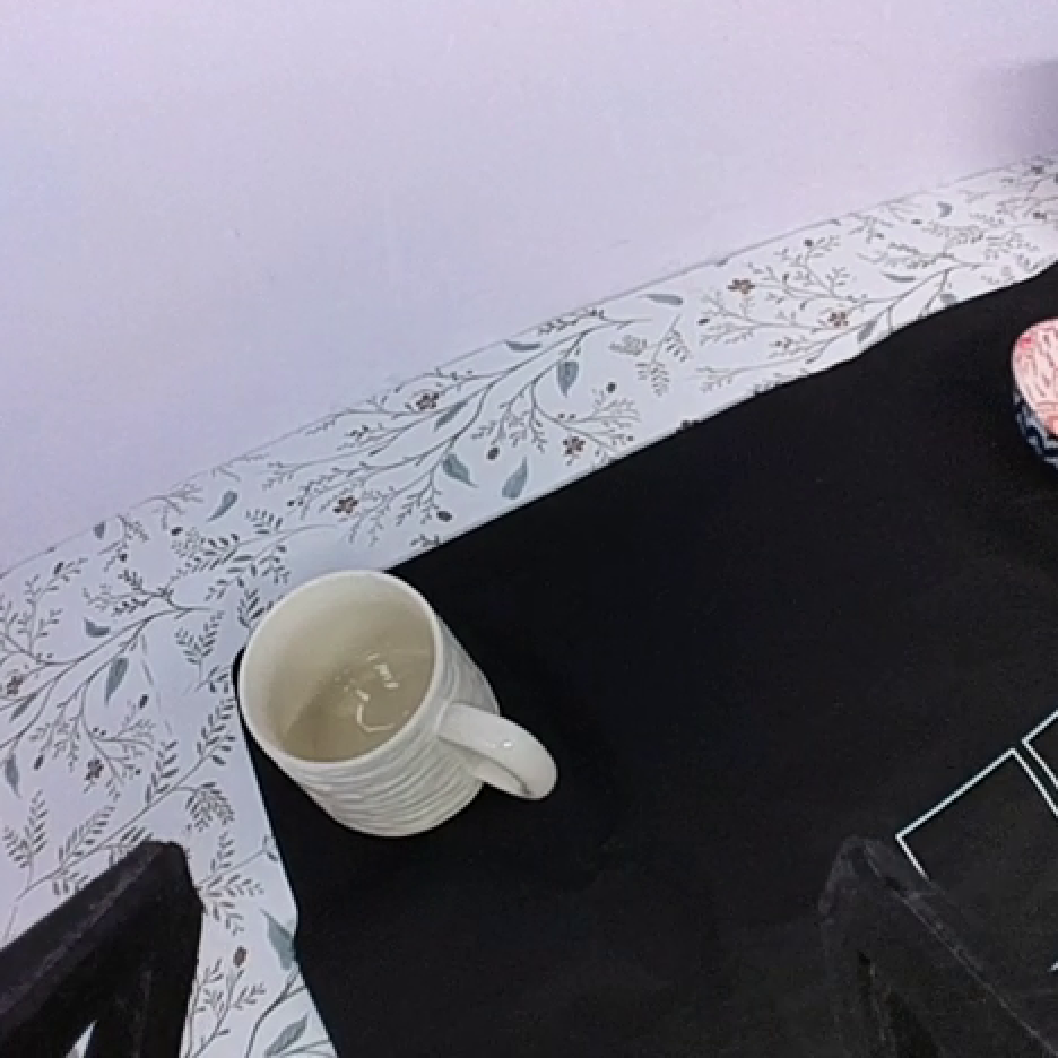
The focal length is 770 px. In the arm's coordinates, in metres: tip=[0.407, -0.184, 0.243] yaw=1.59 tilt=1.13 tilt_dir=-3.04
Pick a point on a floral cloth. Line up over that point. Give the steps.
Floral cloth: pixel (105, 747)
Spot straight below the gripper: (615, 985)
Gap right in the image: about -0.282 m
Gap up in the image: about 0.118 m
Image right, in the arm's axes = (cos(yaw), sin(yaw)) = (cos(1.59), sin(1.59)) = (-0.019, 1.000)
Image up, in the arm's axes = (-sin(yaw), cos(yaw)) = (-1.000, -0.019)
Move = gap right * image right + gap up * image up = -0.282 * (-0.019, 1.000) + 0.118 * (-1.000, -0.019) = (-0.113, -0.284) m
Goal = tip + move = (0.407, -0.184) + (-0.113, -0.284) = (0.294, -0.468) m
Length of the move = sqrt((-0.113)^2 + (-0.284)^2) = 0.306 m
Already lined up (within 0.02 m)? 0.306 >= 0.02, so no
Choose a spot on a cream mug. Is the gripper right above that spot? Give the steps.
Cream mug: pixel (367, 701)
Spot straight below the gripper: (615, 985)
Gap right in the image: about -0.108 m
Gap up in the image: about 0.133 m
Image right, in the arm's axes = (cos(yaw), sin(yaw)) = (cos(1.59), sin(1.59)) = (-0.019, 1.000)
Image up, in the arm's axes = (-sin(yaw), cos(yaw)) = (-1.000, -0.019)
Move = gap right * image right + gap up * image up = -0.108 * (-0.019, 1.000) + 0.133 * (-1.000, -0.019) = (-0.131, -0.111) m
Goal = tip + move = (0.407, -0.184) + (-0.131, -0.111) = (0.276, -0.295) m
Length of the move = sqrt((-0.131)^2 + (-0.111)^2) = 0.172 m
Lined up (within 0.02 m)? 0.172 >= 0.02, so no
